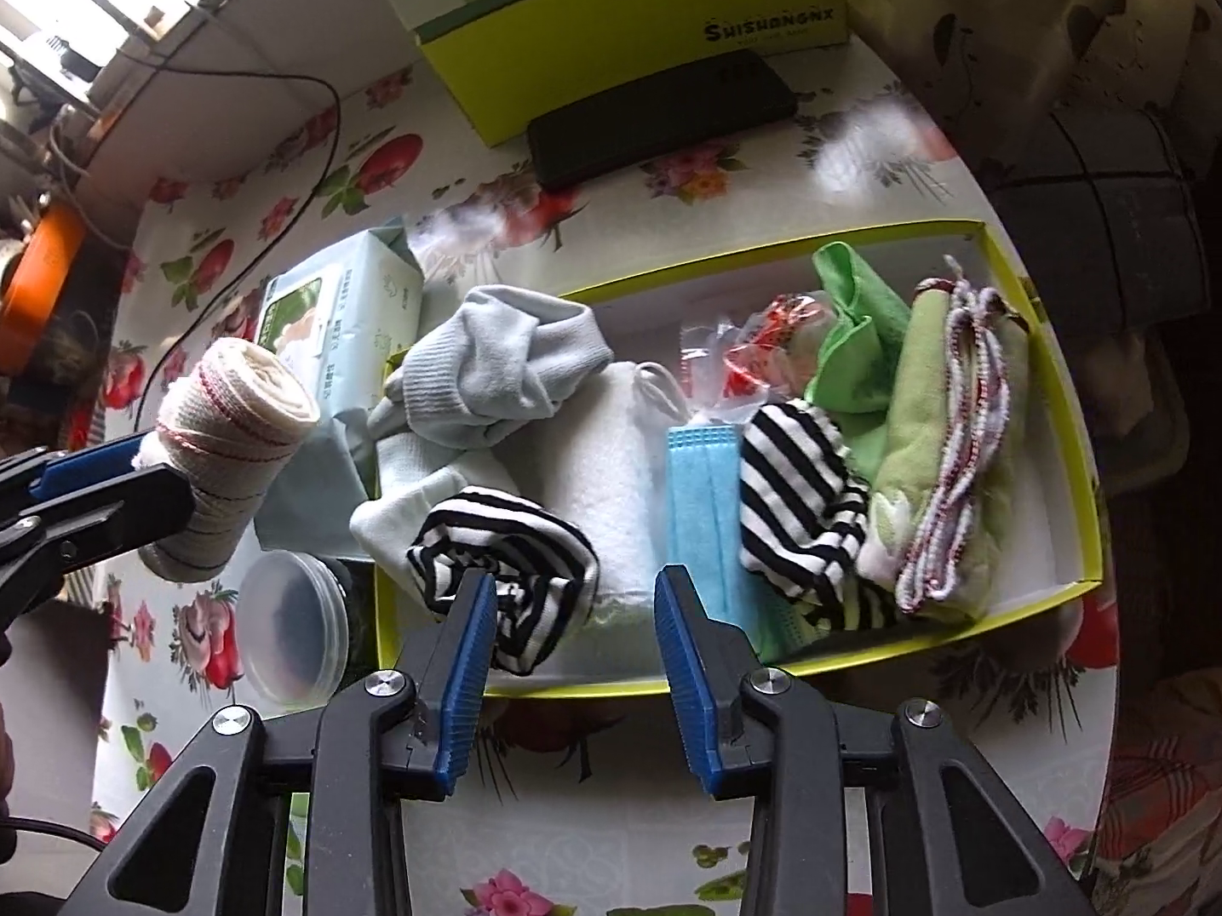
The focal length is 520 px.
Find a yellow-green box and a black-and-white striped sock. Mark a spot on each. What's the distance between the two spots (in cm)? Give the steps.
Yellow-green box: at (513, 54), depth ~ 25.3 cm
Black-and-white striped sock: at (546, 569), depth ~ 16.8 cm
Difference across the image ~ 28.1 cm
Depth difference = 25.3 - 16.8 = 8.5 cm
Distance = sqrt(difference across the image**2 + depth difference**2) = sqrt(28.1**2 + 8.5**2) = 29.4 cm
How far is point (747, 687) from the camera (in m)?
0.076
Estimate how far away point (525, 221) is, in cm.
28.4
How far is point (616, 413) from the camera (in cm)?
20.0
